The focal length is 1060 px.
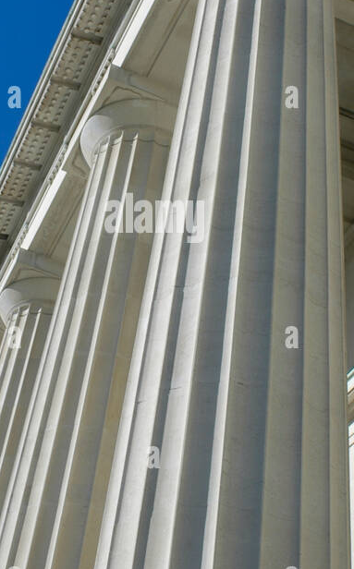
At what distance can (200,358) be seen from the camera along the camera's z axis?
16.0m

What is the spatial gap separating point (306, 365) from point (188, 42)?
53.7ft

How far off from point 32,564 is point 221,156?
10.6 m

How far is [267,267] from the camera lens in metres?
17.1

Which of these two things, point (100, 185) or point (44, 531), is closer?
point (44, 531)

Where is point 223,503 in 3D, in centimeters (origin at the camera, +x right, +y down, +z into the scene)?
(60, 288, 1397)

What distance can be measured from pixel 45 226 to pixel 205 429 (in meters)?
23.8

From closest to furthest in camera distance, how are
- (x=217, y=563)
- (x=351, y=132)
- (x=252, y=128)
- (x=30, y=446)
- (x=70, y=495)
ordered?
(x=217, y=563) < (x=252, y=128) < (x=70, y=495) < (x=30, y=446) < (x=351, y=132)

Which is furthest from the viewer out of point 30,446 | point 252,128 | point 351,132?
point 351,132

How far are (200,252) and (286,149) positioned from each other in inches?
117

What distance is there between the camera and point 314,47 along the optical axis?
21.7m

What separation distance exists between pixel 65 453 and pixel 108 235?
654cm

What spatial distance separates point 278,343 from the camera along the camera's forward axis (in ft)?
52.7

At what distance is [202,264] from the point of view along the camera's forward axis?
1729 centimetres

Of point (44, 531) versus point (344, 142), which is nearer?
point (44, 531)

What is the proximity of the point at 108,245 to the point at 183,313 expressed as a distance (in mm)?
12080

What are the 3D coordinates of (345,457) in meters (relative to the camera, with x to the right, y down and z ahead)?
(2.48, 2.56, 15.76)

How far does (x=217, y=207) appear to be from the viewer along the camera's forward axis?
1821cm

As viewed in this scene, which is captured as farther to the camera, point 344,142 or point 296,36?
point 344,142

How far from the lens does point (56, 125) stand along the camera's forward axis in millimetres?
40691

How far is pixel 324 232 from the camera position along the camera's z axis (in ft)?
60.1

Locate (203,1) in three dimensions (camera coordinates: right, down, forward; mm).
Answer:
(603, -6384, 23744)

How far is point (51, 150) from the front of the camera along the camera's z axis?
138 feet
